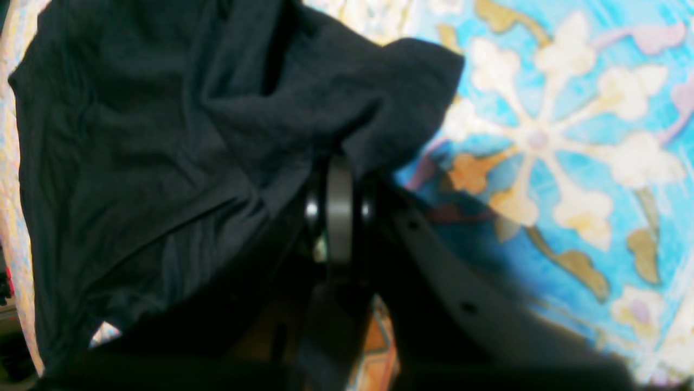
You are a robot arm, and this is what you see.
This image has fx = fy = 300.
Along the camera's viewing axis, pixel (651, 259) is 0.075 m out.
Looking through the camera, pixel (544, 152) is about 0.085 m away.
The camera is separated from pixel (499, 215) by 0.093 m.
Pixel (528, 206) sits 0.088 m from the camera.
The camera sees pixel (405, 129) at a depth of 0.097 m.
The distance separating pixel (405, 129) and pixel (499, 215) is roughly 0.040 m.
